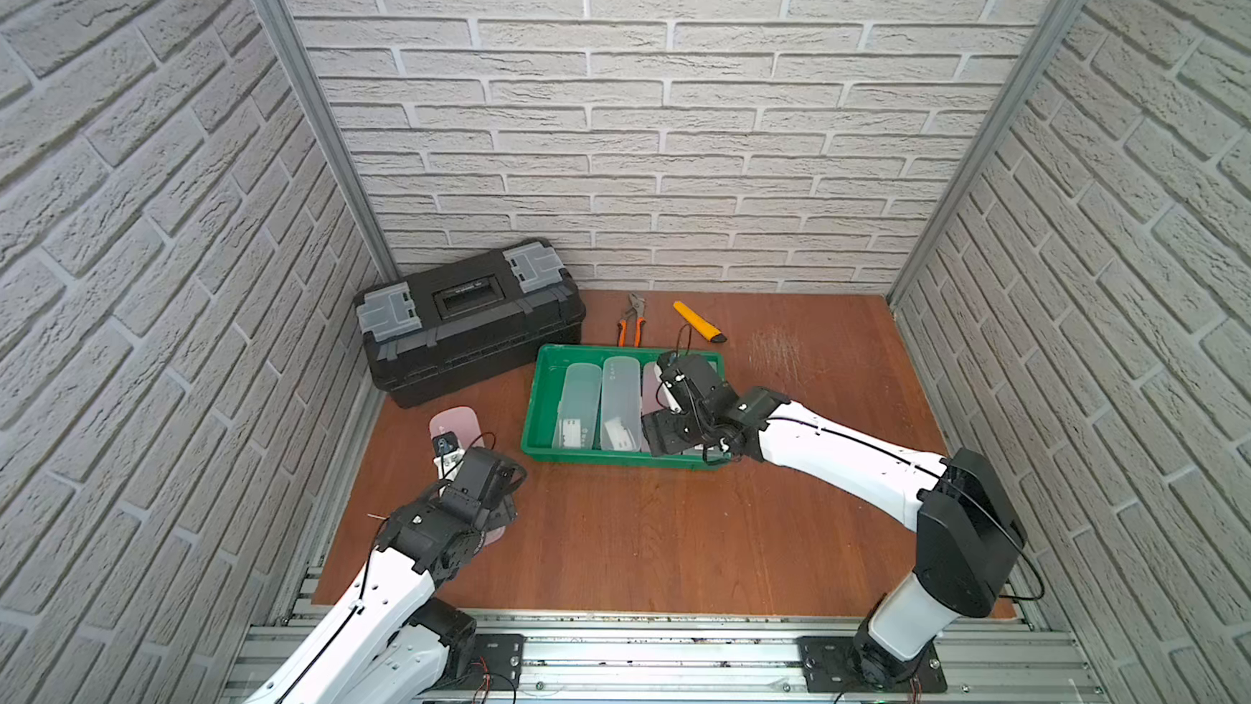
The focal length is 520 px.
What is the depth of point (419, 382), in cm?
95.2
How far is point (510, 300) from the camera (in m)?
0.977
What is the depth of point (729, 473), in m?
0.949
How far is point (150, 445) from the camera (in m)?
0.605
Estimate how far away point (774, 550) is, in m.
0.873
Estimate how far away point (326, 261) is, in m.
0.972
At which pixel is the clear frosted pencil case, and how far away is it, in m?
(574, 428), 0.984 m
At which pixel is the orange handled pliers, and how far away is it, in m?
(638, 303), 1.205 m
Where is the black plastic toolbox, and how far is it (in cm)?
(421, 332), 92.8 cm
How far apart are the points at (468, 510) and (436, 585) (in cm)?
8.3
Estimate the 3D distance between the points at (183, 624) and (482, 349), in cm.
55.9
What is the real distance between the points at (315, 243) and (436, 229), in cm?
25.8
